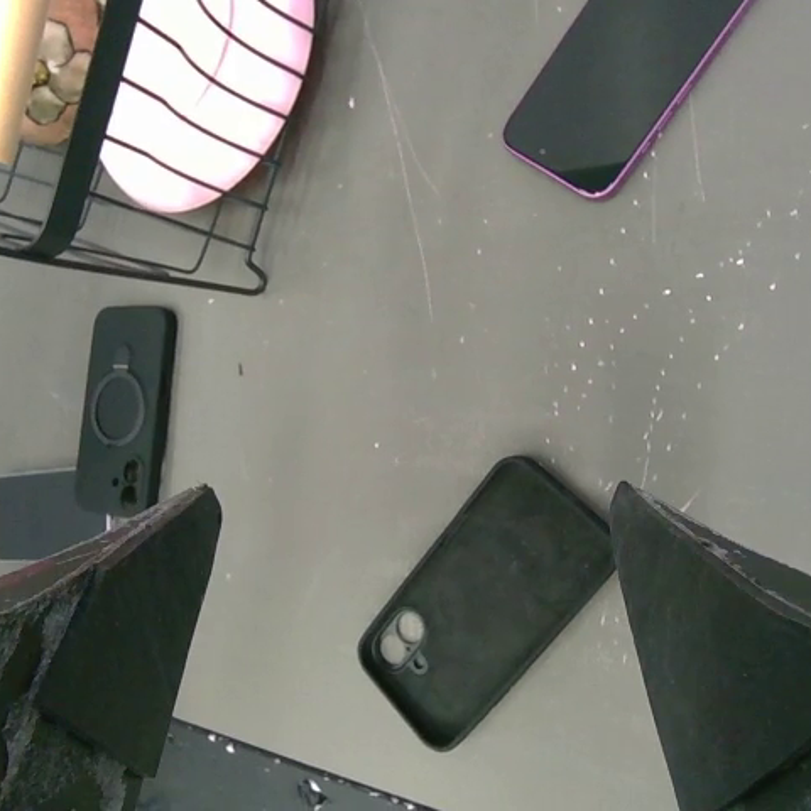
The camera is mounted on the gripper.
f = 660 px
<question>Measure the width of the matte black phone case at <522, 556> from the image. Answer in centimeters. Answer in JSON.</question>
<answer>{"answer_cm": 7.7}</answer>
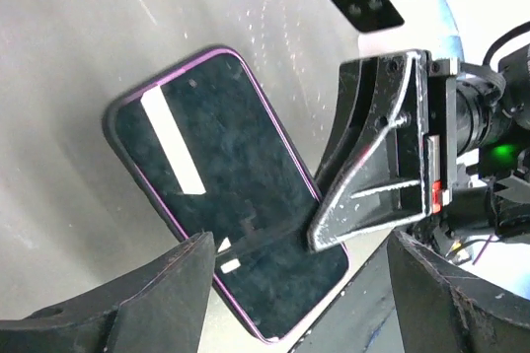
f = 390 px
<question>Measure the width of the phone from the image. Answer in centimeters. Answer in JSON.</question>
<answer>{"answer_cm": 7.5}</answer>
